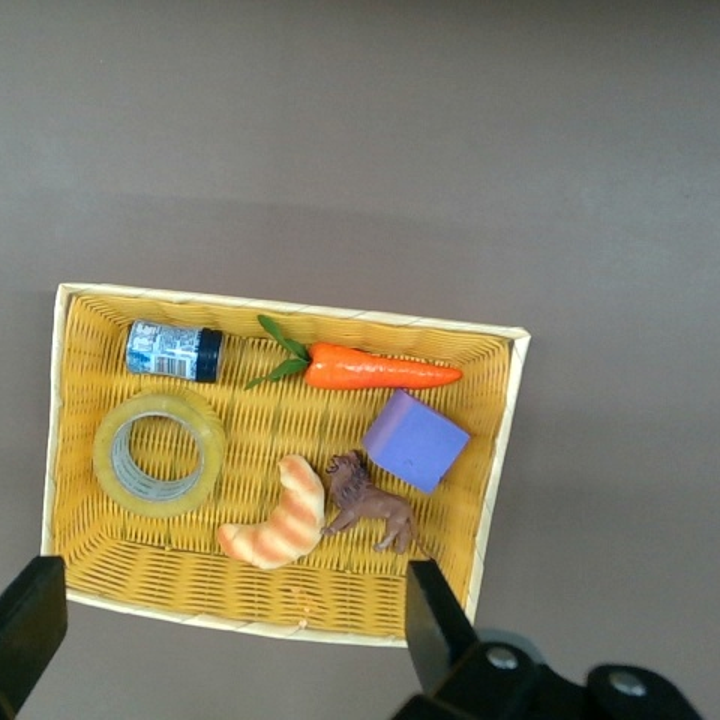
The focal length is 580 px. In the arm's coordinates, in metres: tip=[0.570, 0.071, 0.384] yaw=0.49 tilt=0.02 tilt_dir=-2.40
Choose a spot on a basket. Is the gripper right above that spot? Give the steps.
Basket: pixel (291, 311)
Where the gripper would land: (271, 386)
Offset right in the picture ~ 0.017 m
Offset up in the picture ~ 0.066 m
Picture right, in the arm's axes = (cos(yaw), sin(yaw)) = (cos(0.49), sin(0.49)) = (0.882, 0.471)
Picture up, in the arm's axes = (-sin(yaw), cos(yaw)) = (-0.471, 0.882)
Move = offset right * picture right + offset up * picture up = 0.017 * (0.882, 0.471) + 0.066 * (-0.471, 0.882) = (-0.016, 0.066) m
Goal = tip + move = (0.570, 0.071) + (-0.016, 0.066) = (0.554, 0.137) m
Length of the move = sqrt((-0.016)**2 + 0.066**2) = 0.068 m
Lined up (within 0.02 m)? 0.068 >= 0.02, so no
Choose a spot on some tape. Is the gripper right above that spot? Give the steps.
Tape: pixel (114, 452)
Where the gripper would land: (271, 386)
Offset right in the picture ~ -0.127 m
Offset up in the picture ~ -0.048 m
Picture right, in the arm's axes = (cos(yaw), sin(yaw)) = (cos(0.49), sin(0.49)) = (0.882, 0.471)
Picture up, in the arm's axes = (-sin(yaw), cos(yaw)) = (-0.471, 0.882)
Move = offset right * picture right + offset up * picture up = -0.127 * (0.882, 0.471) + (-0.048) * (-0.471, 0.882) = (-0.089, -0.102) m
Goal = tip + move = (0.570, 0.071) + (-0.089, -0.102) = (0.481, -0.031) m
Length of the move = sqrt((-0.089)**2 + (-0.102)**2) = 0.135 m
Lined up (within 0.02 m)? 0.135 >= 0.02, so no
